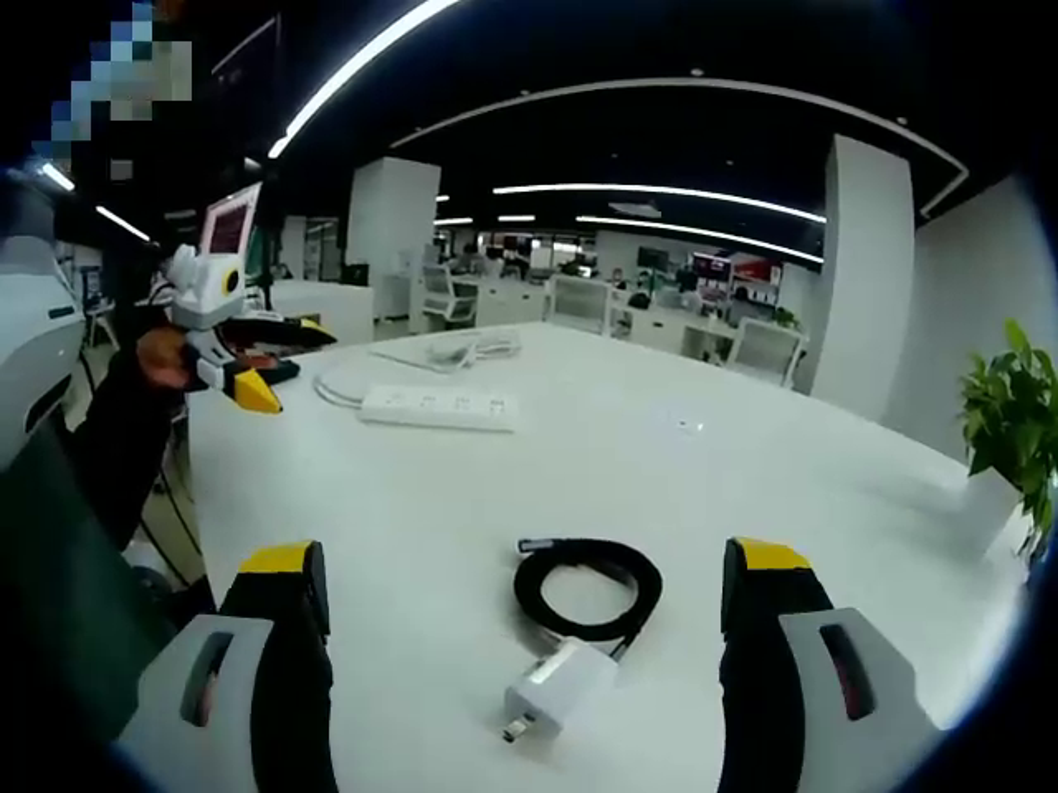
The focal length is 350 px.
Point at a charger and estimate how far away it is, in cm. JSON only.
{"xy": [559, 689], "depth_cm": 11.9}
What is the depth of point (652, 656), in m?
0.164
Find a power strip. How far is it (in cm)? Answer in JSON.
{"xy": [437, 407], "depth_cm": 45.6}
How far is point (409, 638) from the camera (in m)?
0.166
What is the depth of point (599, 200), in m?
4.788
